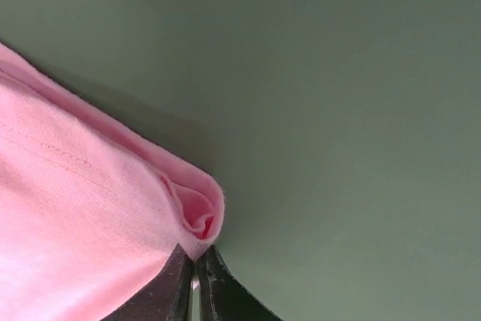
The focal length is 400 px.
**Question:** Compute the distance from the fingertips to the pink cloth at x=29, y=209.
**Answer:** 6.2 centimetres

